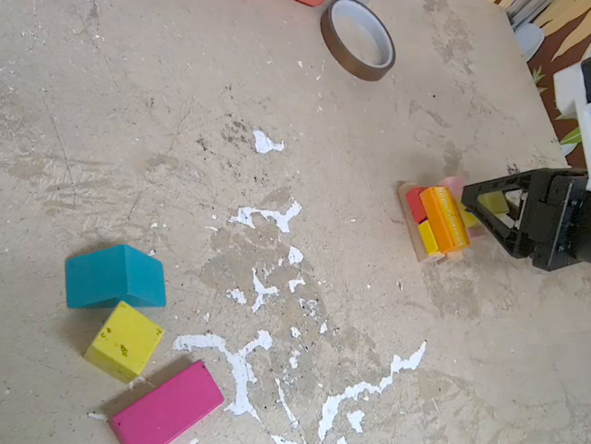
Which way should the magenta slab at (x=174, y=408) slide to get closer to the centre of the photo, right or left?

right

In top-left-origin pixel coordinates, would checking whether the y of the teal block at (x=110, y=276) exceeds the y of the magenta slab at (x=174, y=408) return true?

no

